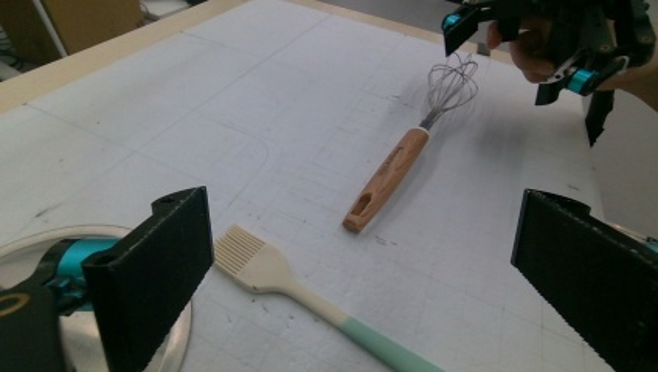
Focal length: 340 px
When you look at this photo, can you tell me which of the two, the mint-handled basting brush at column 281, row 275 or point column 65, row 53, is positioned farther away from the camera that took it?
point column 65, row 53
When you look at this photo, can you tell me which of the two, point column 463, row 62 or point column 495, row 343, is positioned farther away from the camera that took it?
point column 463, row 62
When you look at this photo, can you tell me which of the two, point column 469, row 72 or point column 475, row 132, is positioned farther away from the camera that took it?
point column 469, row 72
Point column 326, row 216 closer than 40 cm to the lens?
yes
